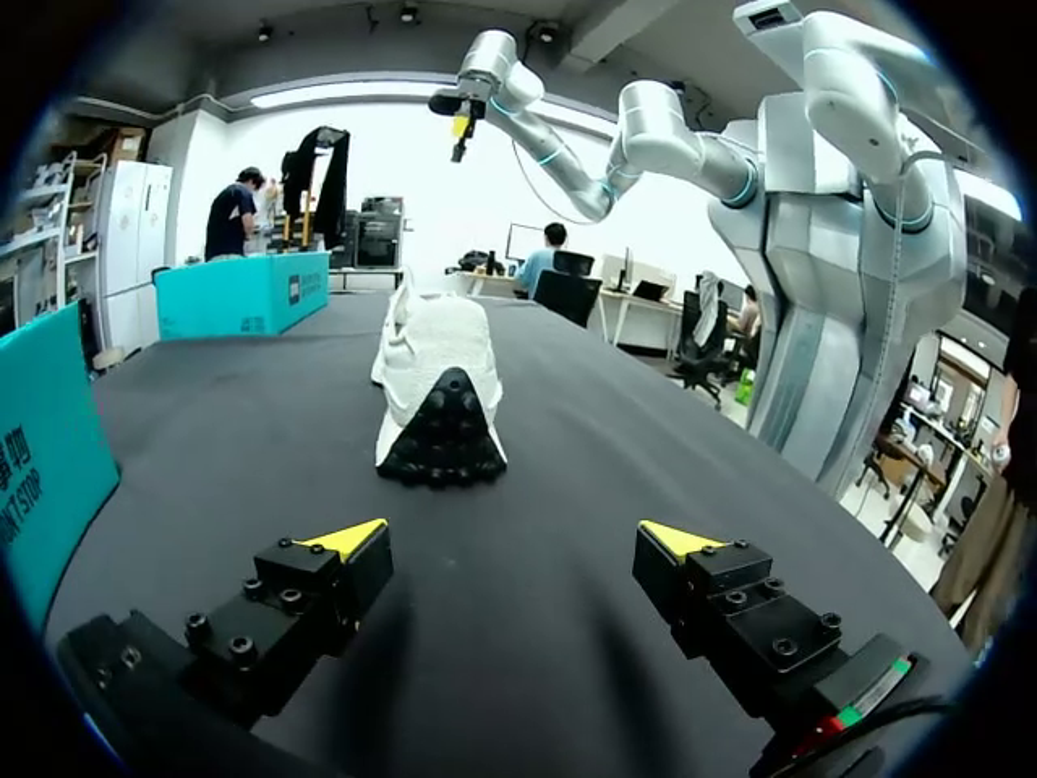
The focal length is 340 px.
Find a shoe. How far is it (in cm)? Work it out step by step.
Position in the image: (438, 438)
Edges: (441, 297), (441, 485)
Apparent span = 485 - 297 = 188 px
Physical span ≈ 12.1 cm
Distance = focal length · physical span / apparent span = 340 · 12.1 / 188 = 21.9 cm
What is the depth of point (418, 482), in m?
0.218
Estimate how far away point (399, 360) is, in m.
0.199
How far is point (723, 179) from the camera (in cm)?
47.2
